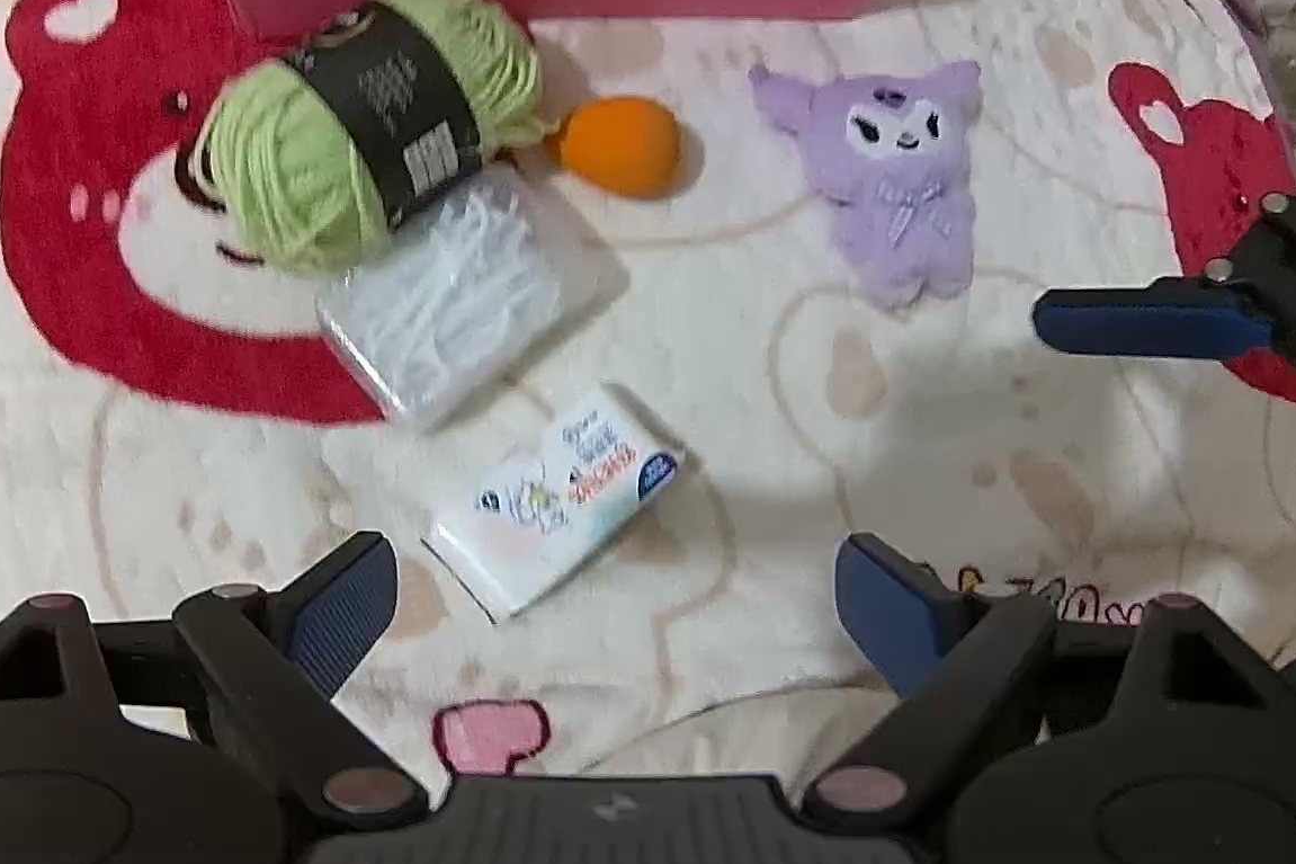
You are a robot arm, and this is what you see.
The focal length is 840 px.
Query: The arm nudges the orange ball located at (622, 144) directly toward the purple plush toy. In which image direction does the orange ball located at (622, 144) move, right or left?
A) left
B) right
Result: B)
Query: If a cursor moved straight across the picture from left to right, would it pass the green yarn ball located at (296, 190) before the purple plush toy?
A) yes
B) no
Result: A)
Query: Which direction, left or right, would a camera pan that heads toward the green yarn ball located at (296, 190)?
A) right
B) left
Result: B)
